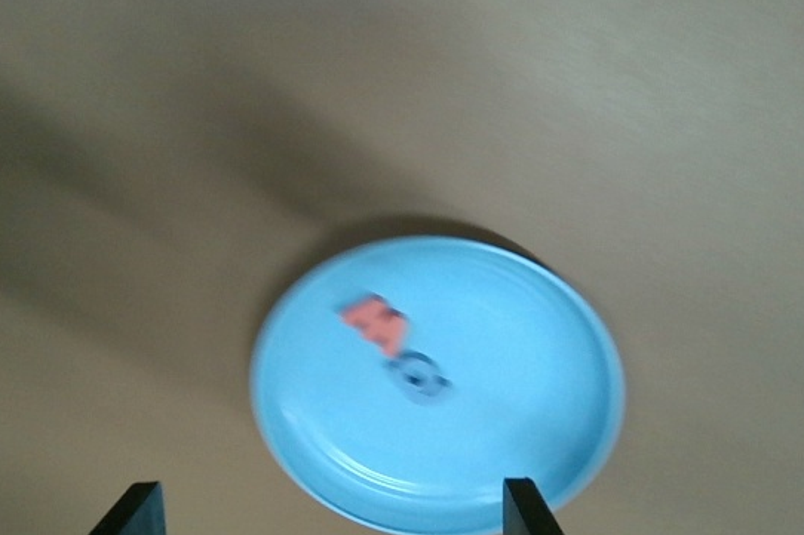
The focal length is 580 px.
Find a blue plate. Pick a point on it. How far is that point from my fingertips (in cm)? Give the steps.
Where the fingertips would meet: pixel (335, 486), depth ≈ 16.4 cm
Blue plate: pixel (430, 368), depth ≈ 31.7 cm
Forward = object depth − fingertip depth = 31.7 − 16.4 = 15.3 cm
Right of the fingertips ≈ 4.3 cm
Down from the fingertips ≈ -1.0 cm
Straight-line distance = √(forward² + right² + down²) = √(15.3² + 4.3² + (-1.0)²) = 15.9 cm
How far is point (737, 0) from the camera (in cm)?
23.6
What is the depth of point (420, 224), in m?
0.292
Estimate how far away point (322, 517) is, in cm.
38.5
